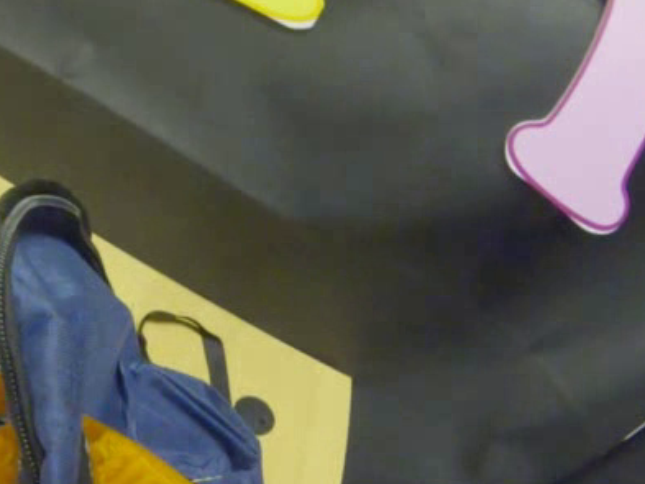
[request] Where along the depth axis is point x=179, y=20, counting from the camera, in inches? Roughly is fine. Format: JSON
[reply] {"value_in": 19}
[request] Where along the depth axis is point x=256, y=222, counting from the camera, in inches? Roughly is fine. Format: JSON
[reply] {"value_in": 23}
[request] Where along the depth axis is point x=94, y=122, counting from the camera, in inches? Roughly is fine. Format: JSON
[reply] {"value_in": 21}
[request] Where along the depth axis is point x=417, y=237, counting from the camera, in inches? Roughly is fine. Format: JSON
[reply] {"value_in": 23}
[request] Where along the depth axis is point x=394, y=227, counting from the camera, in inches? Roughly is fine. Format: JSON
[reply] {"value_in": 23}
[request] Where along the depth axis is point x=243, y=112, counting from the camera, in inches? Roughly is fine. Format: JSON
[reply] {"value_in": 21}
